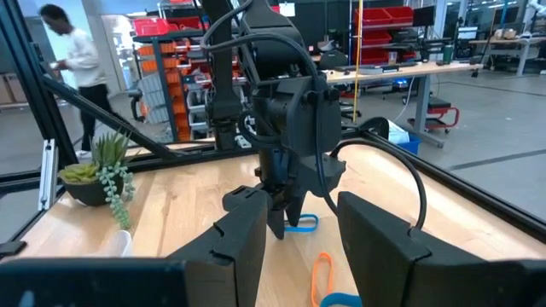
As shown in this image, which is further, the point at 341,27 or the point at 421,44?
the point at 341,27

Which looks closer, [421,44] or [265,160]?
[265,160]

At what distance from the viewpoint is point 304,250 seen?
0.367m

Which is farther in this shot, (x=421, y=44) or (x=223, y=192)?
(x=421, y=44)

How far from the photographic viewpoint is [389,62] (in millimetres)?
2688

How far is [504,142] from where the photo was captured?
2.584m

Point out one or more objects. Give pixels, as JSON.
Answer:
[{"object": "person", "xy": [73, 51]}]

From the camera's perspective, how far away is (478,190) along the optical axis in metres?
0.440

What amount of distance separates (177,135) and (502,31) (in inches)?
239.41

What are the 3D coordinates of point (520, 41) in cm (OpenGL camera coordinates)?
(436.7, 201.4, -486.2)

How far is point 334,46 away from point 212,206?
3.746 meters

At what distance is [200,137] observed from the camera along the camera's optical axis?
2.198 meters

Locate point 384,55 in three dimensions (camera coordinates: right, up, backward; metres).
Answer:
(1.543, 1.402, -3.858)

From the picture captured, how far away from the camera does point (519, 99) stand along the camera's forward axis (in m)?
3.888

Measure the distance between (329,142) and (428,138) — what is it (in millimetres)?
2821

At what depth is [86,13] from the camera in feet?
13.779

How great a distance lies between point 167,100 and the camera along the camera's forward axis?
234.0 centimetres

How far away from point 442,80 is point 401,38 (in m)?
1.916
